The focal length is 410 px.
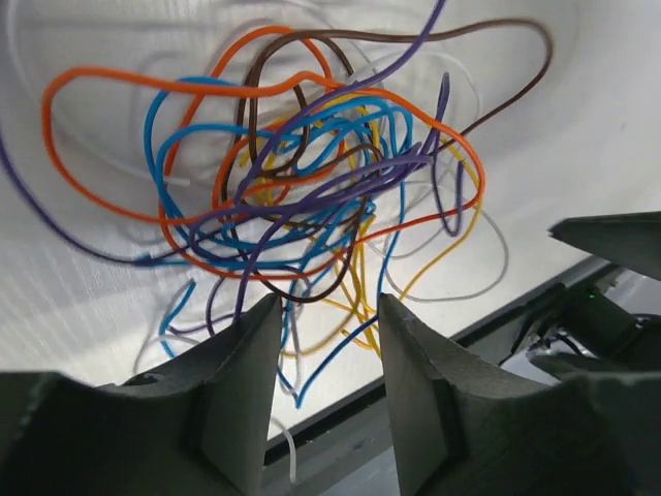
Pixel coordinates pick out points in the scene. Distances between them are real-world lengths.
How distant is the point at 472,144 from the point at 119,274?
0.522 feet

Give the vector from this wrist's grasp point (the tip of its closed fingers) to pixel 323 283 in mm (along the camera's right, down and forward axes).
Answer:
(-3, -3, 43)

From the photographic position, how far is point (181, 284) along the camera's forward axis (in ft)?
0.476

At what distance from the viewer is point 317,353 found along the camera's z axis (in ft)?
0.763

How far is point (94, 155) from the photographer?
10.2cm

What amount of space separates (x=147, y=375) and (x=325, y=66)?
3.86 inches

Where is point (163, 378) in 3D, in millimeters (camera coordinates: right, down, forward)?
(-30, 22, 72)

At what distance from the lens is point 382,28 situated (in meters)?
0.127

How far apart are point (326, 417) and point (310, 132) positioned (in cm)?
23.6

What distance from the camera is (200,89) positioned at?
0.100m

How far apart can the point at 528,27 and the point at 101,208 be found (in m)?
0.173

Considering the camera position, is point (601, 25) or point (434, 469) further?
point (601, 25)

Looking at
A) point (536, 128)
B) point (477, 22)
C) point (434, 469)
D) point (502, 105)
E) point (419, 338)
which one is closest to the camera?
point (434, 469)

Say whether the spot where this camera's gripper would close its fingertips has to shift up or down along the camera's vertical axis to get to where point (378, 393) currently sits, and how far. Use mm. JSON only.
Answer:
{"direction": "down", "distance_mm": 96}

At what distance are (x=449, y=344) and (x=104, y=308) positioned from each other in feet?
0.360

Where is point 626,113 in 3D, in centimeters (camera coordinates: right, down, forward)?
(19.3, -9.3, 26.4)

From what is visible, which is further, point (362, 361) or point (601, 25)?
point (362, 361)

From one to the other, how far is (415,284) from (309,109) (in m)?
0.153

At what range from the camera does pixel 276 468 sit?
0.301m

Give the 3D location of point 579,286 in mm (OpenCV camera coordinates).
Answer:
(281, 37, 456)

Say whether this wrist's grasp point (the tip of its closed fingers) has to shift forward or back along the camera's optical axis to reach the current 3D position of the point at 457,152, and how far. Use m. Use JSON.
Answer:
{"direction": "forward", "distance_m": 0.036}

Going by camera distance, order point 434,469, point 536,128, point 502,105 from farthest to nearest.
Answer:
1. point 536,128
2. point 502,105
3. point 434,469

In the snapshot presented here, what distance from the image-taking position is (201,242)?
0.134 metres

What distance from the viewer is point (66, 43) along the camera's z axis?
8.6 cm

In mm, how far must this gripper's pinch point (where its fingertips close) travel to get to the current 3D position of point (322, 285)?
44

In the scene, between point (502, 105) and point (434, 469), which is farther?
point (502, 105)

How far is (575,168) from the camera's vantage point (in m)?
0.273
